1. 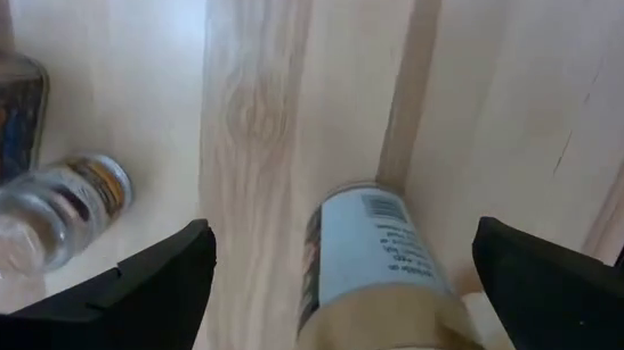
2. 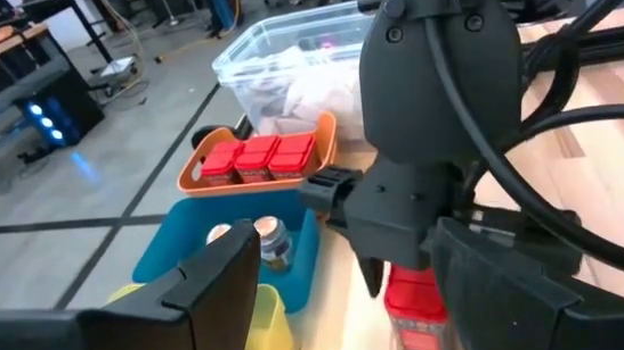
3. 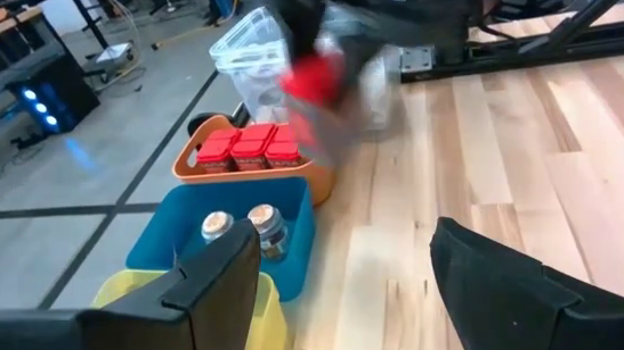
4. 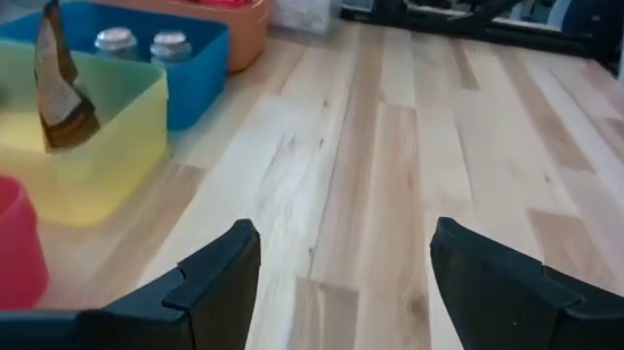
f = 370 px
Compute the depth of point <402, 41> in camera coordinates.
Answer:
About 63.7 centimetres
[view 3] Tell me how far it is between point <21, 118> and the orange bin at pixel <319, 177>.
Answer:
About 432.1 centimetres
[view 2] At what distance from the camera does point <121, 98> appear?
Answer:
About 425.3 centimetres
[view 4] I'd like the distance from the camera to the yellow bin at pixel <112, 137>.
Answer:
About 24.5 centimetres
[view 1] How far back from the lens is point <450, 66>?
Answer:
About 18.7 centimetres
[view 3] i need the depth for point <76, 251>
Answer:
About 206.6 centimetres
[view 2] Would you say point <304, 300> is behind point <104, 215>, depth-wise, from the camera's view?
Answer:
Nope
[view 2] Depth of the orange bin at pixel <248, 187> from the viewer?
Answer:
About 45.8 centimetres
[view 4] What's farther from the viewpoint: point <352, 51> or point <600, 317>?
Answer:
Point <352, 51>
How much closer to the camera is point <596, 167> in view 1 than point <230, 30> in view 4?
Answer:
21.8 centimetres
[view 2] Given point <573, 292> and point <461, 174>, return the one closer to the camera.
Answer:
Point <573, 292>
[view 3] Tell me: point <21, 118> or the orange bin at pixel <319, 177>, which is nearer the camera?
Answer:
The orange bin at pixel <319, 177>
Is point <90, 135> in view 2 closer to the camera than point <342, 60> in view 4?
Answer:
Nope
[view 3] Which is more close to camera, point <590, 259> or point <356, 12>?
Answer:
Point <356, 12>
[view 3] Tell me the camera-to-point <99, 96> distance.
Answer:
About 400.9 centimetres
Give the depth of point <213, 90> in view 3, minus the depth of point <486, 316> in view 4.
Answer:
323.6 centimetres
